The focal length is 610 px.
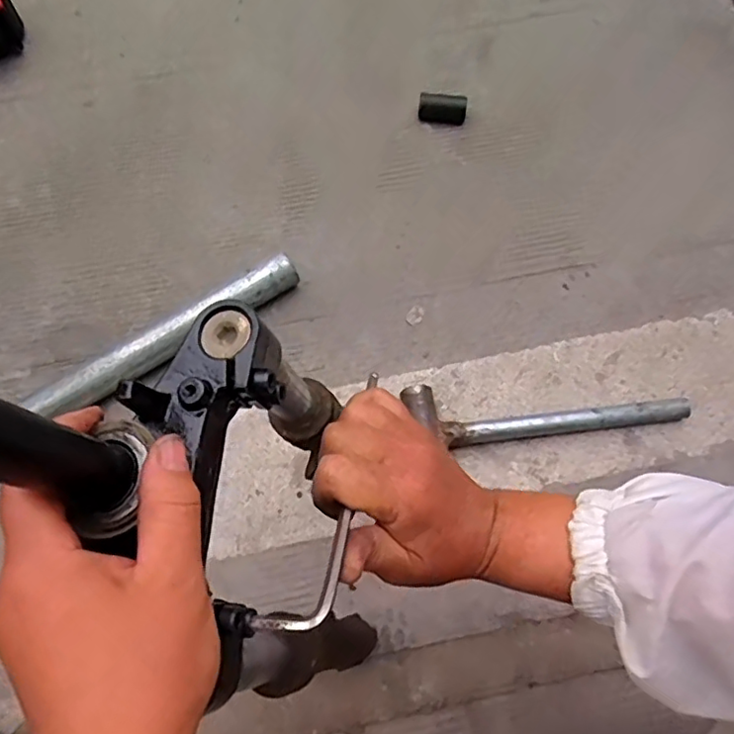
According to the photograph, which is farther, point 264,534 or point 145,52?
point 145,52

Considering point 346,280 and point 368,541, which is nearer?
point 368,541

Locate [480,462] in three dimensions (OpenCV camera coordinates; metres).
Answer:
(0.116, 0.098, 0.628)

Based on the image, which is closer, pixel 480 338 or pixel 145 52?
pixel 480 338

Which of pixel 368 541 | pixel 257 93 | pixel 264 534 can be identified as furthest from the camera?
pixel 257 93

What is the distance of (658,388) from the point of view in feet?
2.129

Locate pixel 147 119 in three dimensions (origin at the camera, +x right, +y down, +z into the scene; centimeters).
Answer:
(-28.0, -31.7, 78.1)

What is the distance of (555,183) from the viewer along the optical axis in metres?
0.725

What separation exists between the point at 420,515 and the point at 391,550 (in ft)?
0.078

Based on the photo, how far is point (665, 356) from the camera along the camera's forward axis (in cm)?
66.2

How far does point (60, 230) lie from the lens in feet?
2.367

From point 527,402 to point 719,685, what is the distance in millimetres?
359

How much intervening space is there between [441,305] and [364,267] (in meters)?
0.099

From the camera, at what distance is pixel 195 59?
797mm

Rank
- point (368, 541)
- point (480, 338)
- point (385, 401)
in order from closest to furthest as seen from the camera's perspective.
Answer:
1. point (368, 541)
2. point (385, 401)
3. point (480, 338)

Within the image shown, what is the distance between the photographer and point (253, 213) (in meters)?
0.740

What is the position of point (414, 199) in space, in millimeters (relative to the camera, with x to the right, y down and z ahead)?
(57, -198, 721)

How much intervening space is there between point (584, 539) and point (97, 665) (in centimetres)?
24.5

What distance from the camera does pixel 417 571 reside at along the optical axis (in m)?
0.322

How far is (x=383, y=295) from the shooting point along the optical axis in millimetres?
694

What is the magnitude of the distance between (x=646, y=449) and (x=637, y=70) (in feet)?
1.703

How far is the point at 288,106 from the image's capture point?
77.7cm

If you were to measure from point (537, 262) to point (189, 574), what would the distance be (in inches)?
22.76
